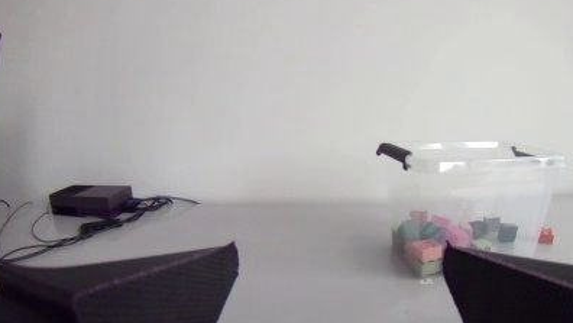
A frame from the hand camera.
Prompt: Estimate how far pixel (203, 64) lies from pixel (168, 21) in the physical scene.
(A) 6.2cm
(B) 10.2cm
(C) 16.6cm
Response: C

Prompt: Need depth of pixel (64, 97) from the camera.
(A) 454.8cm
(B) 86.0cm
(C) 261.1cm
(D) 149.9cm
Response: B

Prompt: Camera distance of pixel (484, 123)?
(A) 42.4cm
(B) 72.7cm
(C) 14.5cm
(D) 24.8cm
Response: B

